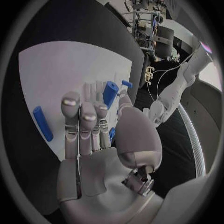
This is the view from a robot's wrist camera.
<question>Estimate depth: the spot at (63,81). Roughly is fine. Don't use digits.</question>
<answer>eight centimetres</answer>
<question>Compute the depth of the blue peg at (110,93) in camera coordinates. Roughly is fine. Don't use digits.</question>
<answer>fifteen centimetres</answer>
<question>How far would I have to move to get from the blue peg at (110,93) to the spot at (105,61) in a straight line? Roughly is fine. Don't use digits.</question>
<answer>seven centimetres</answer>
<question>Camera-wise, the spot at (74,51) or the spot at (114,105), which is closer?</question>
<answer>the spot at (74,51)</answer>
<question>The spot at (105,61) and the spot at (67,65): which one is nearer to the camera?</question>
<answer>the spot at (67,65)</answer>
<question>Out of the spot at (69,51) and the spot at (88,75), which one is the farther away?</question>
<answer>the spot at (88,75)</answer>
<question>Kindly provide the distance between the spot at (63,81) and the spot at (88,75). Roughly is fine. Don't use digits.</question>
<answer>five centimetres</answer>
